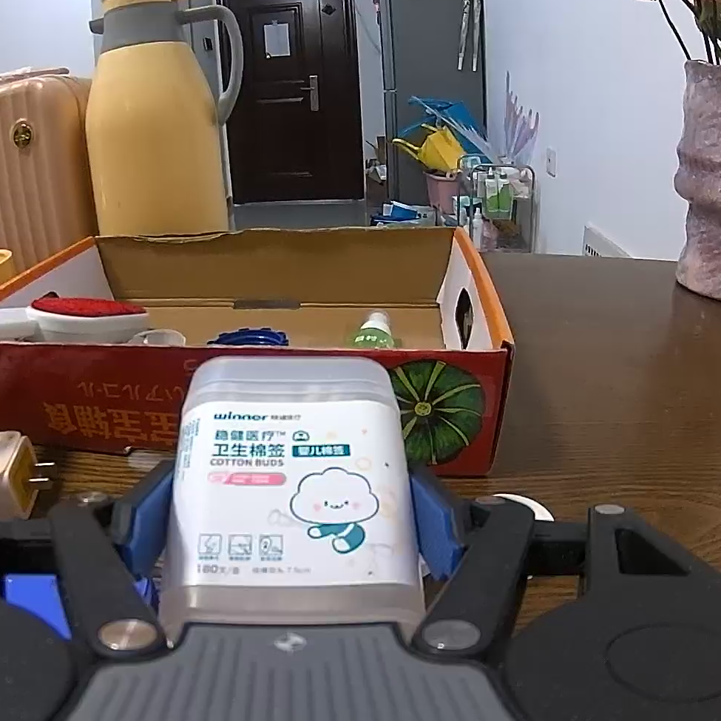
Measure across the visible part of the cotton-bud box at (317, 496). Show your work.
Real span ≈ 5.4 cm
Edges: (173, 497), (410, 496)
Span in pixels = √((410 - 173)² + (497 - 496)²) = 237 px
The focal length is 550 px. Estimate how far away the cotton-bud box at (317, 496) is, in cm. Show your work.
Distance from the camera = focal length × real span / span in pixels = 550 × 5.4 / 237 = 12.5 cm
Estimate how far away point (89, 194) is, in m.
0.544
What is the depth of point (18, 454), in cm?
24.5
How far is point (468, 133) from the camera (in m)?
2.165
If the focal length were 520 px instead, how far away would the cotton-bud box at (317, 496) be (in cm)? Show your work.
Distance from the camera = focal length × real span / span in pixels = 520 × 5.4 / 237 = 11.8 cm
